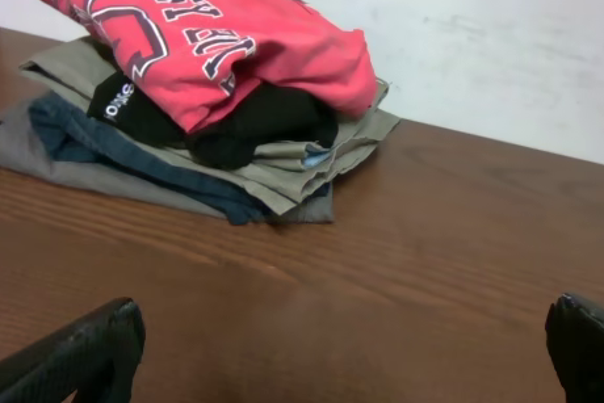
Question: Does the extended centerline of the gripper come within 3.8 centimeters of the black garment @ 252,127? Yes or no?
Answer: no

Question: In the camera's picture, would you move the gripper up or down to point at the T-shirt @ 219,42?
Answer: up

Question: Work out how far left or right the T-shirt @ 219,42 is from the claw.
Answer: left 9.4 centimeters

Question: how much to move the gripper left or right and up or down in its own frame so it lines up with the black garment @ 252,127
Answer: left 7.6 centimeters / down 5.1 centimeters

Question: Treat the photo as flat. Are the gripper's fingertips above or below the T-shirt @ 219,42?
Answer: below

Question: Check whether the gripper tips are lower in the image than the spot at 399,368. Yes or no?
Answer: no

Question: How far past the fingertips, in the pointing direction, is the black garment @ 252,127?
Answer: 25.3 centimeters

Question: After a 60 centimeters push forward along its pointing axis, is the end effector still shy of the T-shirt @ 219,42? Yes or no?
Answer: no

